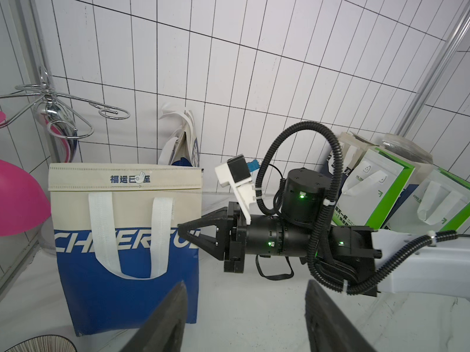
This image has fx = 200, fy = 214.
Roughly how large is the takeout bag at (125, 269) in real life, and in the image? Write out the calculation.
Real size ≈ 25.4 cm
Opposite edges: (125, 164), (125, 328)
Size in the image = 328 − 164 = 164 px
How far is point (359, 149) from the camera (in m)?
0.67
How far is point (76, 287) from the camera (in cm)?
28.4
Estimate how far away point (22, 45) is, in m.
0.44
